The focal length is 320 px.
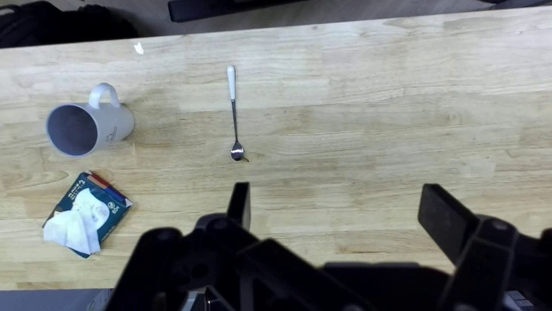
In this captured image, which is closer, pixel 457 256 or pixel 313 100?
pixel 457 256

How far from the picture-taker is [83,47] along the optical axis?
1.913ft

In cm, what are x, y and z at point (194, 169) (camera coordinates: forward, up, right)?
(62.6, -2.6, -16.5)

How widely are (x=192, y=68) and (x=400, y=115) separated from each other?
1.285ft

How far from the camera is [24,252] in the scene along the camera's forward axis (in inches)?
27.21

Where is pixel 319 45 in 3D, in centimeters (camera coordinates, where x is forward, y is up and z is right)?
(55.9, 19.7, 7.5)

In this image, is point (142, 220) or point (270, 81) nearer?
point (270, 81)

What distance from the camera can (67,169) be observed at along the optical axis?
0.64 metres

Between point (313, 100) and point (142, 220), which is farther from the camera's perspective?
point (142, 220)

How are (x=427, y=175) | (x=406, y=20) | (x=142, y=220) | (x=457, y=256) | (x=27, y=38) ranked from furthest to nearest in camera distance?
(x=27, y=38), (x=142, y=220), (x=427, y=175), (x=406, y=20), (x=457, y=256)

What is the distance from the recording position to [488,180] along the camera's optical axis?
599mm

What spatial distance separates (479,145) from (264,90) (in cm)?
41.0

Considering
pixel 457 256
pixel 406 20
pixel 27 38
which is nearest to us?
pixel 457 256

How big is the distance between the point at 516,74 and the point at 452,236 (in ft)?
1.88

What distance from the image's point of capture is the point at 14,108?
61.9 centimetres

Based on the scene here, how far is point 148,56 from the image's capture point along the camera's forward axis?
58.0 centimetres

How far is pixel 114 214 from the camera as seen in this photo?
630 millimetres

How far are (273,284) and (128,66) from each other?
60.8cm

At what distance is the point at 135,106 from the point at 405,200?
0.55 meters

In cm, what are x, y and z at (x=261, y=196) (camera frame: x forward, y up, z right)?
(63.1, -7.9, -3.2)

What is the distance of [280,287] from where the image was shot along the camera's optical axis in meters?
0.08

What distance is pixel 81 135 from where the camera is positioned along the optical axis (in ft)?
1.81

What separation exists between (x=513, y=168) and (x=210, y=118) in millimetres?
577
